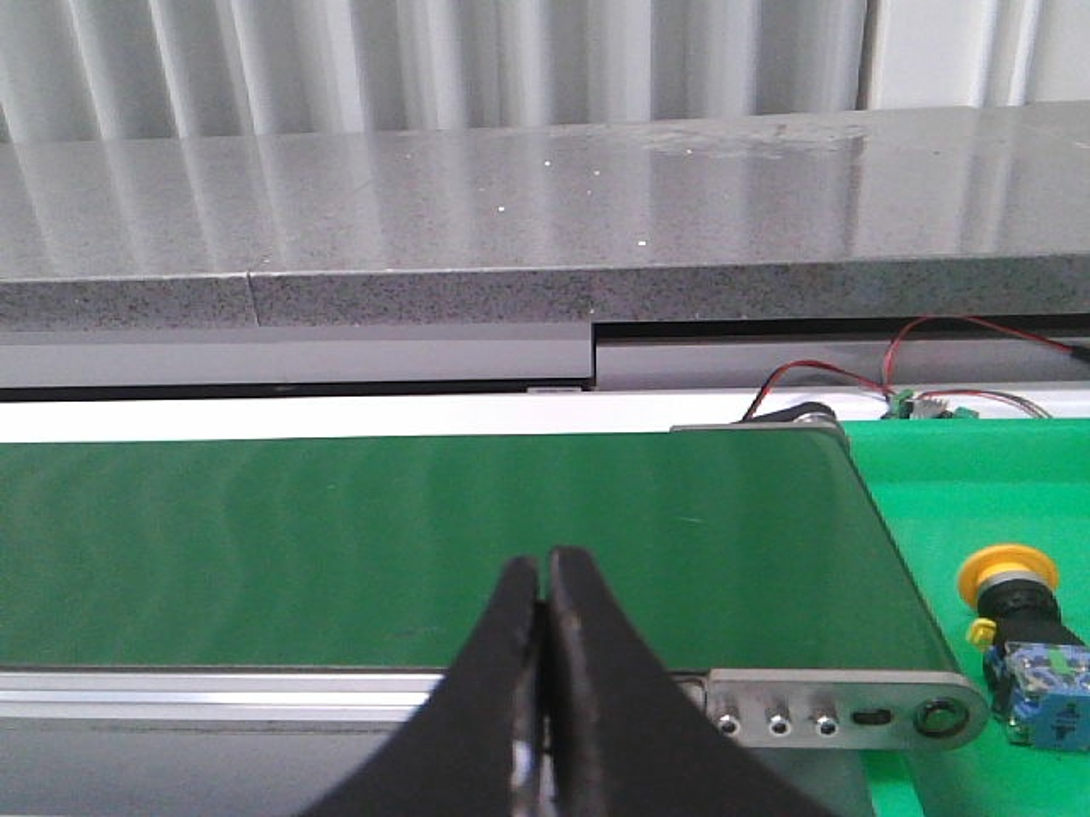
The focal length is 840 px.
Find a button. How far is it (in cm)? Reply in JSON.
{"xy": [1017, 639], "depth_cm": 31.6}
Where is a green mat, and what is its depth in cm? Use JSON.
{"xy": [1007, 494], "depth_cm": 44.5}
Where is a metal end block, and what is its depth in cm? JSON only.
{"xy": [828, 720], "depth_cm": 24.8}
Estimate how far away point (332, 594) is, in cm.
29.8
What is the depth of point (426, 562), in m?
0.311
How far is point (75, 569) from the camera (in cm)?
31.9
